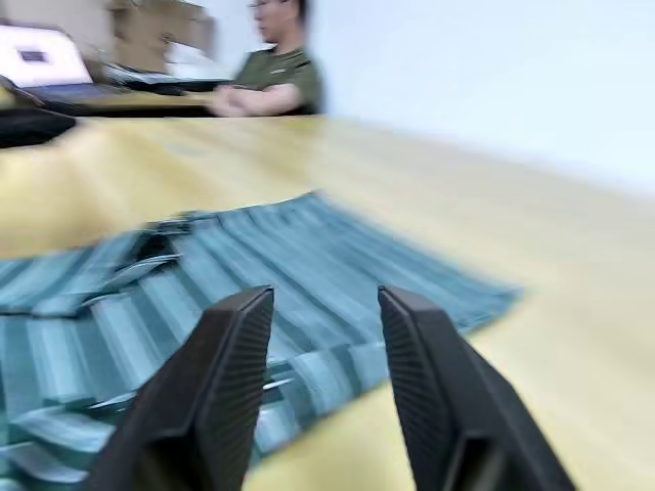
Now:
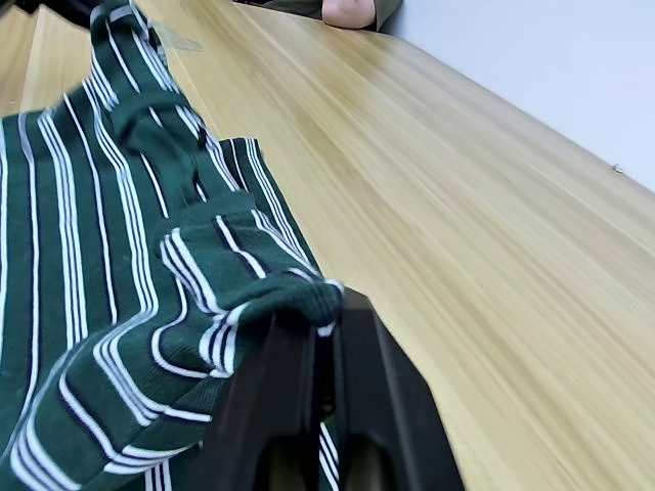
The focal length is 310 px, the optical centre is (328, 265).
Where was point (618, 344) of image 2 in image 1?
[583, 256]
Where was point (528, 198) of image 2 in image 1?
[480, 190]
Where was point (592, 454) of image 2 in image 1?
[597, 314]
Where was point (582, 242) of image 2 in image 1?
[530, 208]
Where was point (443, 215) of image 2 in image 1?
[430, 211]
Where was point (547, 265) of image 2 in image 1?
[513, 225]
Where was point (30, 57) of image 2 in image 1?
[73, 173]
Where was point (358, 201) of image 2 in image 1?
[369, 214]
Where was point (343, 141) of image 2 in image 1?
[336, 183]
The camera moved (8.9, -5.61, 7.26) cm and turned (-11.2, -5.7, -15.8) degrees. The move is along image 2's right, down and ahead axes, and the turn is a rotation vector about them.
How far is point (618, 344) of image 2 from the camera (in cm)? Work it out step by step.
Same point in image 1: (583, 256)
Lens distortion: small
Corrected for the turn = (583, 256) rotated by (11.2, 5.7, 15.8) degrees = (640, 273)
Parallax in y = 273 − 344 = -71 px
Pixels from centre = 273 − 265 = 8 px
Depth = (focal length × move down − pixels from centre × move ahead) ÷ parallax = (310 × (-5.61) − 8 × 7.26) ÷ (-71) = (-1739.1 − 58.08) ÷ (-71) = -1797.18 ÷ (-71) = 25.3 cm
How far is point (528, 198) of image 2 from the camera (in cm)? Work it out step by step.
Same point in image 1: (480, 190)
Lens distortion: small
Corrected for the turn = (480, 190) rotated by (11.2, 5.7, 15.8) degrees = (556, 172)
Parallax in x = 556 − 528 = 28 px
Pixels from centre = 556 − 328 = 228 px
Depth = (focal length × move right − pixels from centre × move ahead) ÷ parallax = (310 × 8.9 − 228 × 7.26) ÷ 28 = (2759 − 1655.28) ÷ 28 = 1103.72 ÷ 28 = 39.4 cm
